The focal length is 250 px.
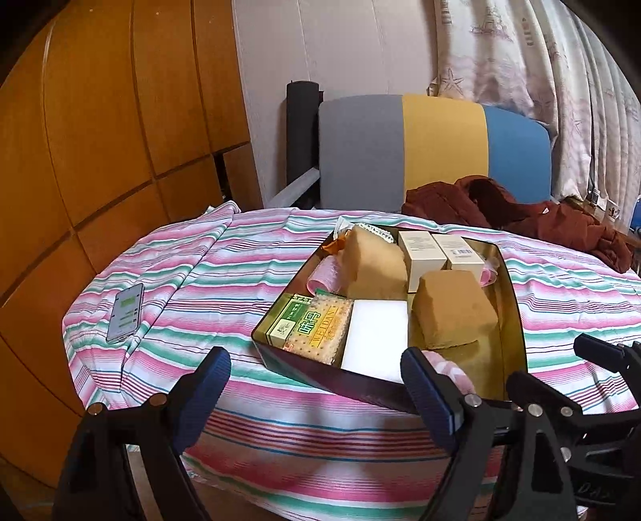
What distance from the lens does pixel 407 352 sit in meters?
0.102

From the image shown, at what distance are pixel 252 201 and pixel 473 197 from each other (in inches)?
47.31

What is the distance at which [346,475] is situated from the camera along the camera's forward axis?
0.519 ft

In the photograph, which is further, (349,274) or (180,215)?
(180,215)

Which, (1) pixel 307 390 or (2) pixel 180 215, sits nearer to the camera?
(1) pixel 307 390

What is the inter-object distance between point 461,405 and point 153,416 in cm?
10.2

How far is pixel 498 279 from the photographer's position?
0.934ft

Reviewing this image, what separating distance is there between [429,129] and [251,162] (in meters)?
1.020

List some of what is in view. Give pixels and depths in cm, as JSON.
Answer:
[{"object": "phone", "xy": [127, 311], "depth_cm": 34.3}, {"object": "cracker pack", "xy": [321, 329], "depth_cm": 24.7}, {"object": "green box", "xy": [287, 320], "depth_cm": 27.3}]

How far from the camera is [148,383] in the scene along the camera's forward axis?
0.245 meters

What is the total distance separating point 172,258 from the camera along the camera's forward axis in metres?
0.481

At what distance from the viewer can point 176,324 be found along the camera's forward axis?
334mm

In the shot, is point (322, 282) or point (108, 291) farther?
point (108, 291)

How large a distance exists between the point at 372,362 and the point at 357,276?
9.8 centimetres

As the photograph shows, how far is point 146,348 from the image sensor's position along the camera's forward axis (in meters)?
0.286

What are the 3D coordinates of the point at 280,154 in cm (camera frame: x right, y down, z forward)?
(-20.9, -75.2, 132.4)

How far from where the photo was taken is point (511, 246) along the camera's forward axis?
0.387 meters

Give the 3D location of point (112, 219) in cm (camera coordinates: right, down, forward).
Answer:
(-64.4, -19.4, 56.7)
